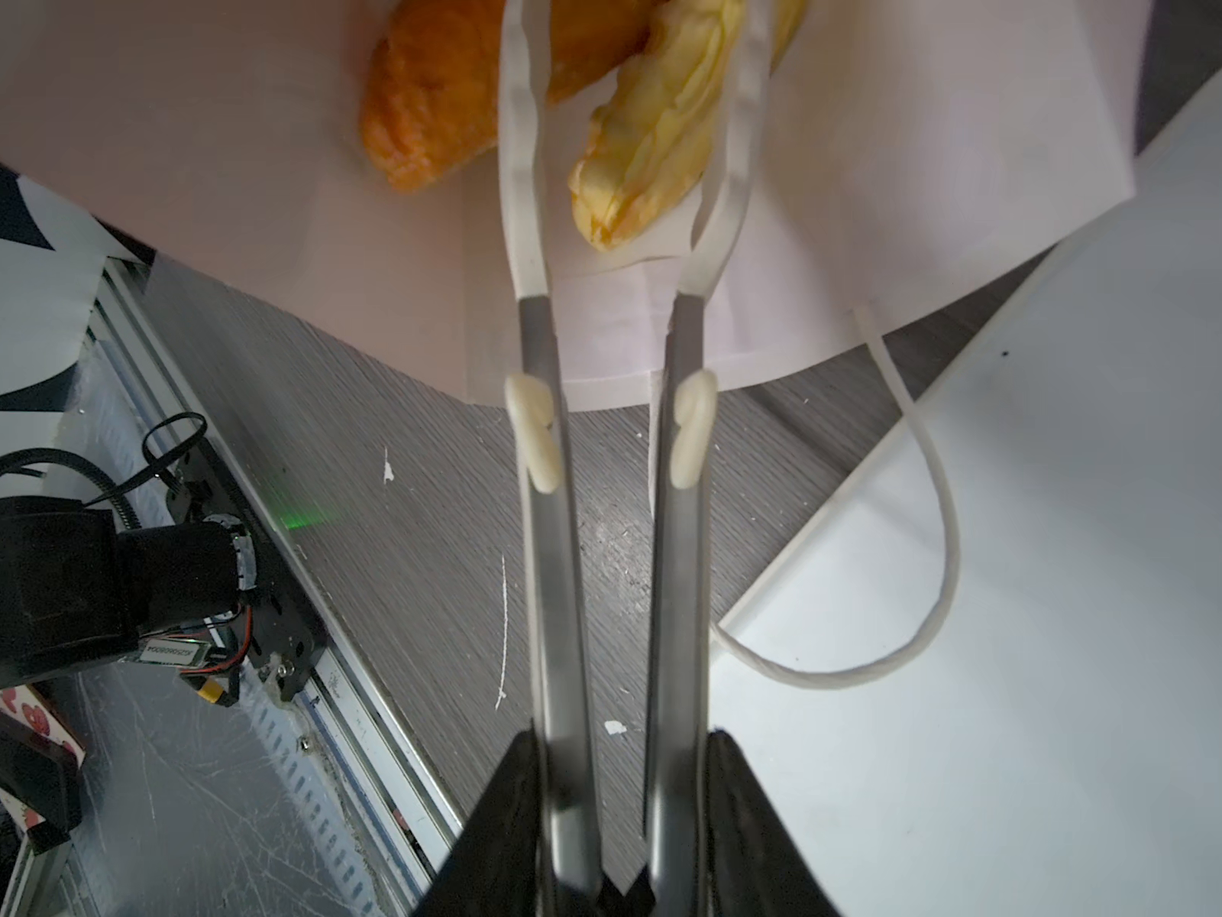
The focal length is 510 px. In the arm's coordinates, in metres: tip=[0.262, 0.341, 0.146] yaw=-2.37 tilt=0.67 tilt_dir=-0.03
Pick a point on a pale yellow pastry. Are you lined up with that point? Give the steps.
Pale yellow pastry: at (649, 147)
Spot straight below the gripper: (772, 598)
Error right in the image ~ -0.024 m
Error up in the image ~ 0.142 m
Image right, in the arm's axes = (cos(yaw), sin(yaw)) = (cos(-2.37), sin(-2.37)) = (-0.717, -0.697)
Image up, in the arm's axes = (-sin(yaw), cos(yaw)) = (0.697, -0.717)
Move = error right * image right + error up * image up = -0.024 * (-0.717, -0.697) + 0.142 * (0.697, -0.717) = (0.116, -0.085) m
Goal = tip + move = (0.262, 0.341) + (0.116, -0.085) = (0.378, 0.256) m
Distance to move = sqrt(0.116**2 + (-0.085)**2) = 0.144 m
Lined up (within 0.02 m)? 0.144 >= 0.02, so no
